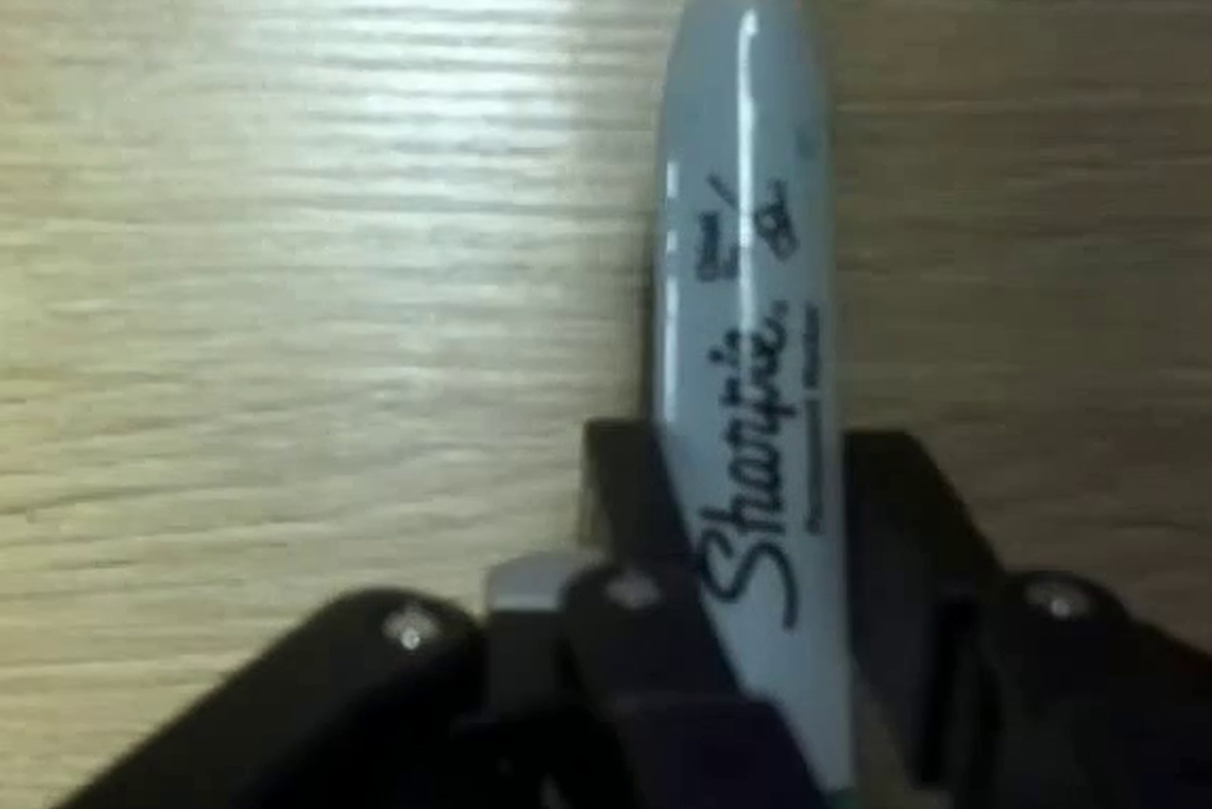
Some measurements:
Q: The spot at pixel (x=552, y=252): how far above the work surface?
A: 0.000 metres
